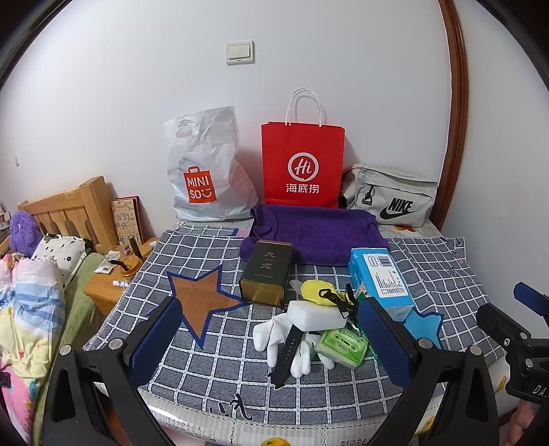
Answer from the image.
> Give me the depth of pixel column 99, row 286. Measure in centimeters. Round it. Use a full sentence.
In this image, the depth of pixel column 99, row 286 is roughly 59cm.
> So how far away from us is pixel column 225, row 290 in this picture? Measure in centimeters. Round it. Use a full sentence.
Seen from the camera, pixel column 225, row 290 lies at a depth of 41cm.
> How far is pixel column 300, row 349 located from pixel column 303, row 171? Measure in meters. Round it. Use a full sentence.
Taking depth into account, pixel column 300, row 349 and pixel column 303, row 171 are 0.46m apart.
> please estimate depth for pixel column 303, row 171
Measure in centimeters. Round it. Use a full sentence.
The distance from the camera to pixel column 303, row 171 is 57cm.
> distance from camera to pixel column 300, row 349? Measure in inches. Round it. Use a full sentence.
Seen from the camera, pixel column 300, row 349 lies at a depth of 11in.
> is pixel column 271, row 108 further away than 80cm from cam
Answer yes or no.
No
